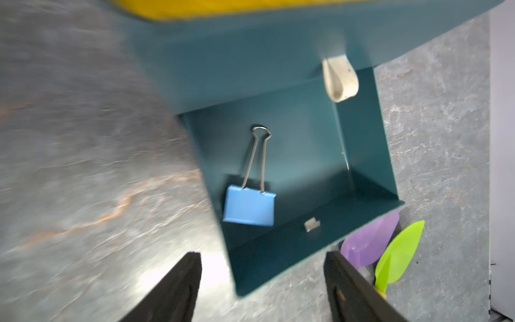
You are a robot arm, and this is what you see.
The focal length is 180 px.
Distance between end-effector fingertips and the blue binder clip? Round it.
Something like 4 inches.

